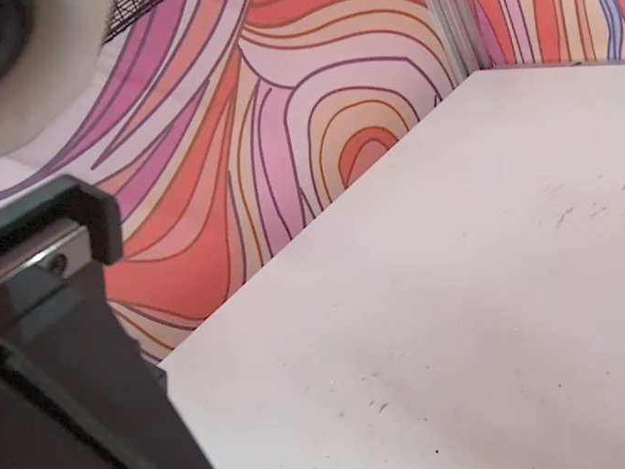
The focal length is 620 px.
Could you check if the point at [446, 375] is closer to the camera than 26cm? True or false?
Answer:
False.
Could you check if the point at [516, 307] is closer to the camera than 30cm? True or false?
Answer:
False.
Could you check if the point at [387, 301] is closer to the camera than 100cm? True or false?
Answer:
True.
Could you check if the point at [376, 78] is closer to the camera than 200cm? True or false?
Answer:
True.
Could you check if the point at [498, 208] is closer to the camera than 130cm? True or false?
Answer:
True.
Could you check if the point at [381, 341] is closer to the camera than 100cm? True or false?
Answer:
True.
